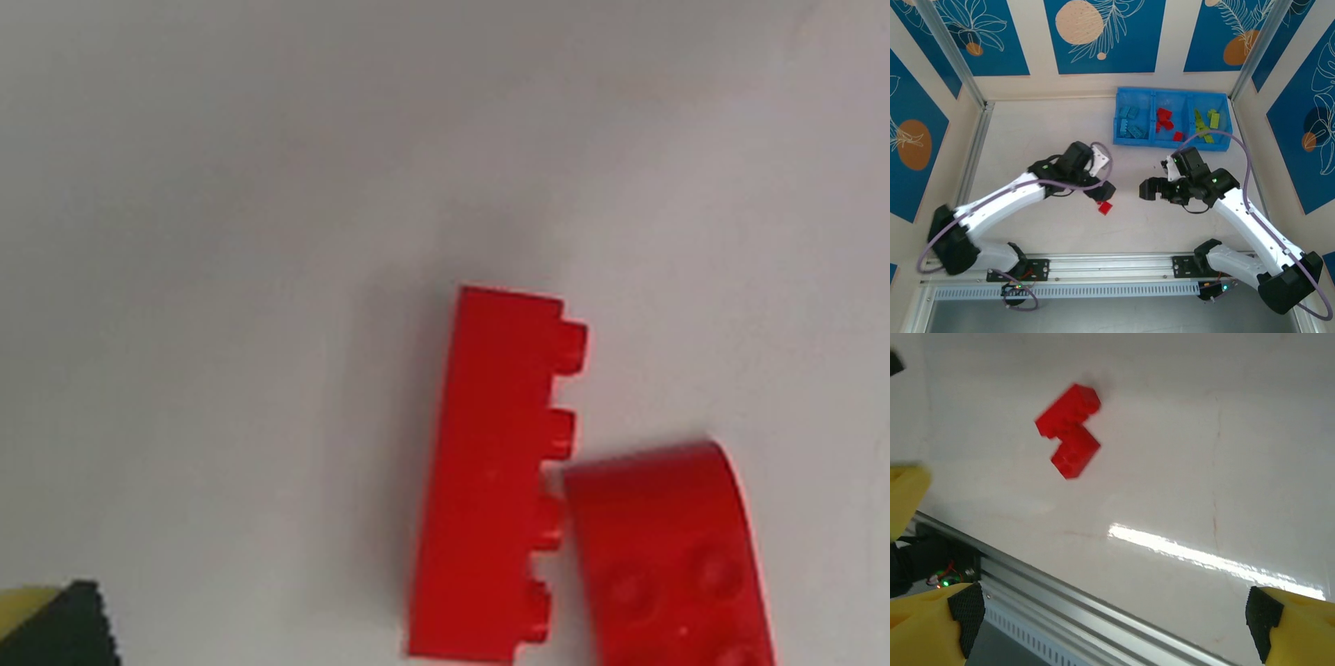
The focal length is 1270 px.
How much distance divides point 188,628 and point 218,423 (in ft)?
0.124

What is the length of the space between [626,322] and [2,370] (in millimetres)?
120

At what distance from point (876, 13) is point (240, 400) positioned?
155 mm

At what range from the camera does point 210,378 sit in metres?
0.258

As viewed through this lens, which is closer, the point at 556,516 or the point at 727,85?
the point at 556,516

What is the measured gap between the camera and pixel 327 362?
0.847 feet

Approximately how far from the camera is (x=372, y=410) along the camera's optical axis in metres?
0.257

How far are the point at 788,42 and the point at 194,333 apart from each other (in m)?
0.135

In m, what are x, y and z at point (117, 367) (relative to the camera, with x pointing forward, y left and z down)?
(0.259, 0.061, 0.006)

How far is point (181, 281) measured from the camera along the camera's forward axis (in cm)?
26.0

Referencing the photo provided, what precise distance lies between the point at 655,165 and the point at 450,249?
0.150 feet

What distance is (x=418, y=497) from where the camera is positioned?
256 millimetres

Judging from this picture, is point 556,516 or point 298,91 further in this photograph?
point 298,91

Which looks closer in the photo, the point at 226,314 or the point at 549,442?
the point at 549,442

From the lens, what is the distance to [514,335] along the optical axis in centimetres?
22.7

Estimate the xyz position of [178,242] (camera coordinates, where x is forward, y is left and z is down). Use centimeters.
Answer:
(26.0, 5.1, -1.8)

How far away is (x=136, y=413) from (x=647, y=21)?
0.420ft

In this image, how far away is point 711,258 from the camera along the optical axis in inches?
10.15

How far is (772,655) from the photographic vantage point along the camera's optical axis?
0.233 m

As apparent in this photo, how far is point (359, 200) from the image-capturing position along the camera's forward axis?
0.260 m

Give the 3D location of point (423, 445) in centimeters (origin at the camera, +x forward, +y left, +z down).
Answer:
(25.7, 0.3, 2.2)
